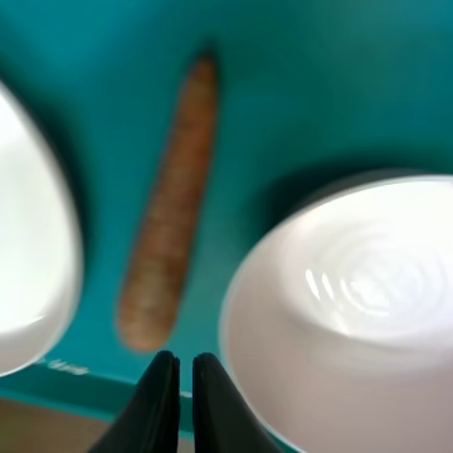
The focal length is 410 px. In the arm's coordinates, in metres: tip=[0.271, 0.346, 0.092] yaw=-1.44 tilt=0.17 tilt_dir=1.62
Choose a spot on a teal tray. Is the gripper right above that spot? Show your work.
Teal tray: at (434, 86)
Spot straight below the gripper: (220, 220)
Gap right in the image ≈ 0.074 m
Gap up in the image ≈ 0.058 m
Image right, in the arm's axes = (cos(yaw), sin(yaw)) = (cos(-1.44), sin(-1.44)) = (0.130, -0.991)
Image up, in the arm's axes = (-sin(yaw), cos(yaw)) = (0.991, 0.130)
Move = gap right × image right + gap up × image up = 0.074 × (0.130, -0.991) + 0.058 × (0.991, 0.130) = (0.067, -0.066) m
Target = tip + move = (0.271, 0.346) + (0.067, -0.066) = (0.338, 0.280) m
Length of the move = √(0.067² + (-0.066)²) = 0.094 m
Lined up (within 0.02 m)? 0.094 ≥ 0.02, so no
